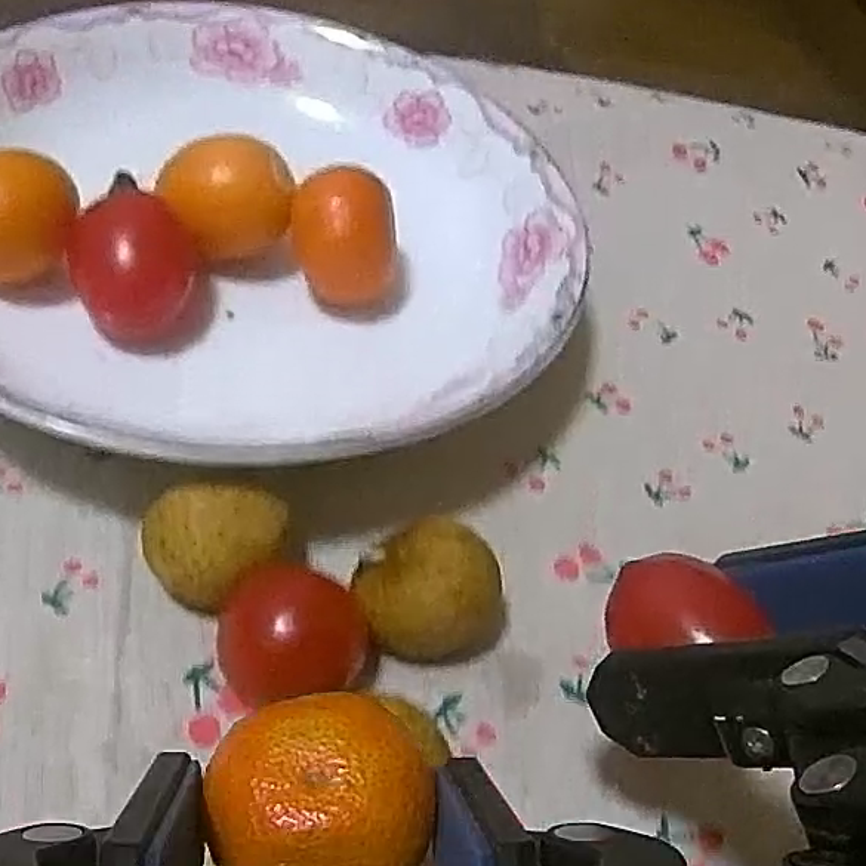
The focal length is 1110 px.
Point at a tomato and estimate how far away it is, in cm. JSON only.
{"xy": [292, 631], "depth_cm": 20.1}
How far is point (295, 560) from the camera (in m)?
0.236
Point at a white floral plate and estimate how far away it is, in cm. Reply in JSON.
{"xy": [102, 89], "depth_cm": 30.6}
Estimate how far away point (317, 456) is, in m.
0.210
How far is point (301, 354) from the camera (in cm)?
26.6
